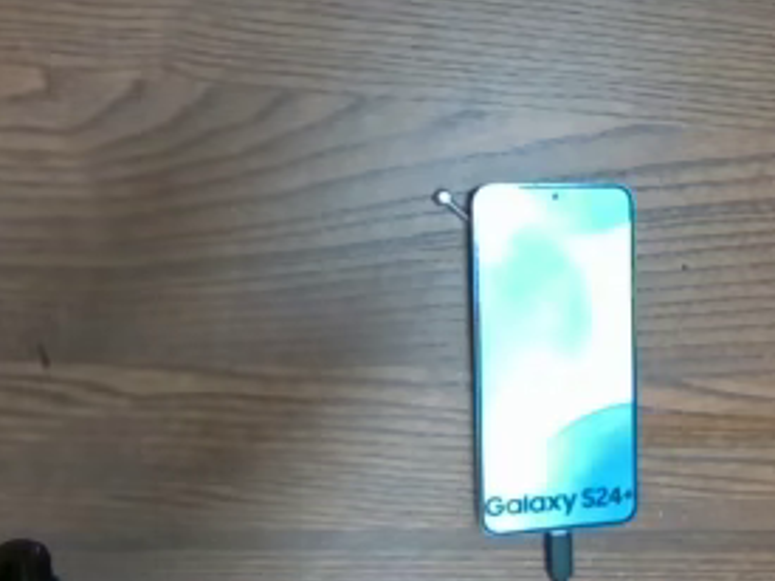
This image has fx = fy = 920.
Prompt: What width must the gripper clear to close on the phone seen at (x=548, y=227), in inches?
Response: 2.9

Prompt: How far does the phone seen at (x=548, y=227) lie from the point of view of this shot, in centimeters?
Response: 41.2

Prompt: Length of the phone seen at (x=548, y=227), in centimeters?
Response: 15.6

